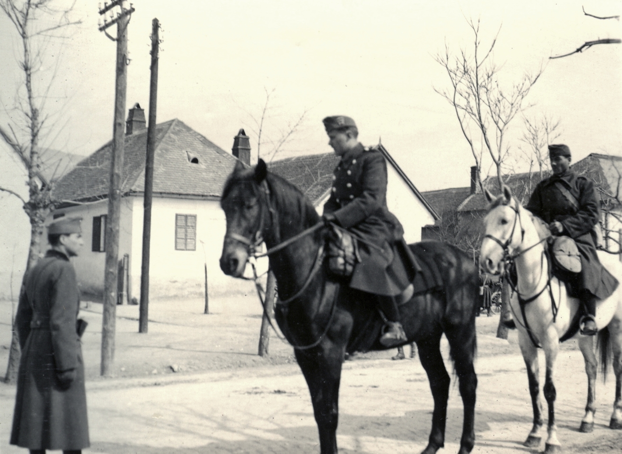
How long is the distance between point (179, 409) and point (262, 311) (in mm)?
10638

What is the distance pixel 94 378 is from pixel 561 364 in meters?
8.08

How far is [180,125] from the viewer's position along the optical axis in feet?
72.9

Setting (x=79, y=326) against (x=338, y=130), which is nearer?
(x=79, y=326)

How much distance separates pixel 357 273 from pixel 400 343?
0.86 metres

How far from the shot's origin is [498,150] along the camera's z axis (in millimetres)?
14297

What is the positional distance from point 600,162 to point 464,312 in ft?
39.9

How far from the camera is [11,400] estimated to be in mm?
7566

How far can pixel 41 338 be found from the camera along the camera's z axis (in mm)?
4105

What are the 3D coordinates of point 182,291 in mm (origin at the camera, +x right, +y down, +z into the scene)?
(-4323, 2165, 20859)

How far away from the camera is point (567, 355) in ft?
41.6

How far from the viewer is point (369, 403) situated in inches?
312

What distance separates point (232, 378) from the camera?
948 centimetres

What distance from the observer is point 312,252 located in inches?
187

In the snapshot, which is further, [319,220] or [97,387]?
[97,387]

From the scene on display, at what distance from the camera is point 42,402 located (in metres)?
4.09

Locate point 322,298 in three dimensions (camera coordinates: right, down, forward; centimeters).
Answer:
(9, 55, 475)

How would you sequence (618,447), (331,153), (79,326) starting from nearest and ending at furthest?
(79,326) → (618,447) → (331,153)

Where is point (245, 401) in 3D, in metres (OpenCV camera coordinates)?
(-0.84, 2.23, 7.89)

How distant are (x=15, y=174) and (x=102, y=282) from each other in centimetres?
1416

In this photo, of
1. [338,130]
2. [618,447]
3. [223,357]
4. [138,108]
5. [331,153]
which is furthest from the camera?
[138,108]

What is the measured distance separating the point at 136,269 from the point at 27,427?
1746cm

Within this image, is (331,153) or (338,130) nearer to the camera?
(338,130)
